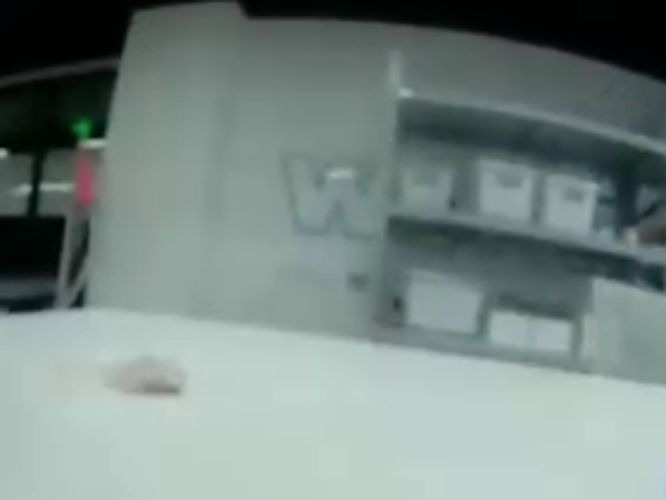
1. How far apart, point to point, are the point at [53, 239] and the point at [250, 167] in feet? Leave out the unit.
4.2
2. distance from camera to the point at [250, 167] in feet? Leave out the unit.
9.9
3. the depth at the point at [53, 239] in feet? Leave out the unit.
8.8
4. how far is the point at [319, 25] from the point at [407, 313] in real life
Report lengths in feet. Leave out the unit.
6.4
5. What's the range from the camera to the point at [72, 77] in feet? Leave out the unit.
11.0
